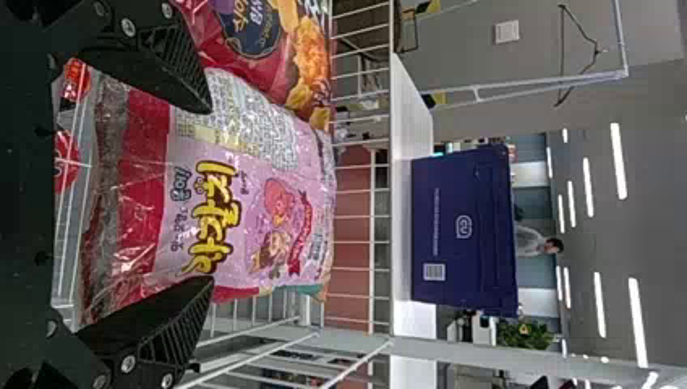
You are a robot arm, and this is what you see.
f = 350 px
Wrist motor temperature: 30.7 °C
- What's the depth to pixel (553,57)? Reply in plain English.
- 1.87 m from the camera.
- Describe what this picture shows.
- A sideways view from a gripper camera shows its two black fingers by colorful snack bags in a white wire rack, with a dark blue box, a person and ceiling lights in the room beyond.
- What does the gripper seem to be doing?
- It seems to be reaching for a snack bag in the wire rack.
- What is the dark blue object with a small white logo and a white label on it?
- A box or storage bin
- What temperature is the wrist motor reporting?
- The wrist motor is reporting 30.7 °C.
- Estimate the distance from the camera to pixel (245,342). Reply in plain English.
- Somewhere near 1.60 m.
